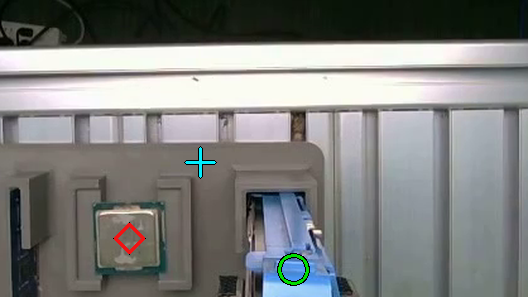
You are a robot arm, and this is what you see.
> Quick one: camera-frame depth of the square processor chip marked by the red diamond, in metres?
0.26 metres
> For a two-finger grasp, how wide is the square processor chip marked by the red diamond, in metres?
0.04 metres
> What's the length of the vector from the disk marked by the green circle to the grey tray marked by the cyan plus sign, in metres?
0.15 metres
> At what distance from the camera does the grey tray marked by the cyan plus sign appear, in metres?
0.27 metres
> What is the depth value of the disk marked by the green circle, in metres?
0.13 metres
